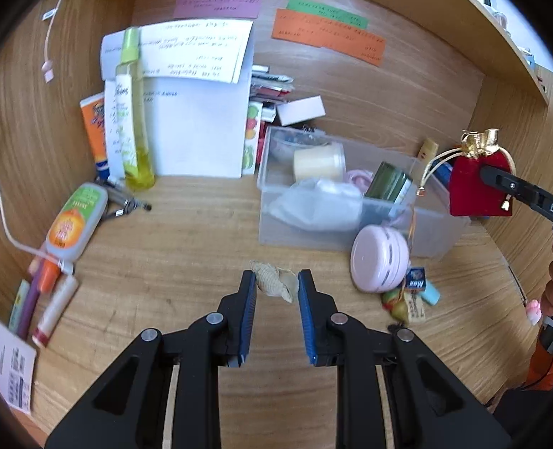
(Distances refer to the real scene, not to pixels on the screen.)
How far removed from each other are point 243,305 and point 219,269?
11.8cm

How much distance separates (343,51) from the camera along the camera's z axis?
0.951ft

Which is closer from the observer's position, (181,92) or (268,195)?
(268,195)

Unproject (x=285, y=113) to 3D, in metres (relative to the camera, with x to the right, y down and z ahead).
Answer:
(0.014, -0.170, 0.306)

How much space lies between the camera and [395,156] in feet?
1.01

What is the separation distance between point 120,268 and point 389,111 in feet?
1.71

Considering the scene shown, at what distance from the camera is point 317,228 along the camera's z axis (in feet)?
0.69

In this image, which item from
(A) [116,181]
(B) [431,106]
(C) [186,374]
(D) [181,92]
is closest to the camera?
(C) [186,374]

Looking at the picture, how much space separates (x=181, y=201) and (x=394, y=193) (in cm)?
25.0

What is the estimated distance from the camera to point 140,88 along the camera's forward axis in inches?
7.23

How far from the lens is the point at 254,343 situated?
0.494ft

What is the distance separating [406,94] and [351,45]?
0.16 m

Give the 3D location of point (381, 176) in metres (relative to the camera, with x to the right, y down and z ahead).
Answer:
(0.113, -0.051, 0.212)

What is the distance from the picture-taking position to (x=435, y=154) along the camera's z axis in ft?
1.25

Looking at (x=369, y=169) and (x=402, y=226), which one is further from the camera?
(x=369, y=169)

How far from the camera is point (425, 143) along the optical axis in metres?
0.40

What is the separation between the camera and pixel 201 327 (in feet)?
0.23

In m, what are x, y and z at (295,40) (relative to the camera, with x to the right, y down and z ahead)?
(0.032, -0.315, 0.276)

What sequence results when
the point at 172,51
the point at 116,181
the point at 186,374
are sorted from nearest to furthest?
the point at 186,374, the point at 172,51, the point at 116,181

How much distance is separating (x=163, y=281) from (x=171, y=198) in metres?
0.12

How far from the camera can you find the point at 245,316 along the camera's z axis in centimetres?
8.1

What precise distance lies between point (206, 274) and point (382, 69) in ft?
1.49

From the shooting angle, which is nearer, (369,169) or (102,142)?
(102,142)
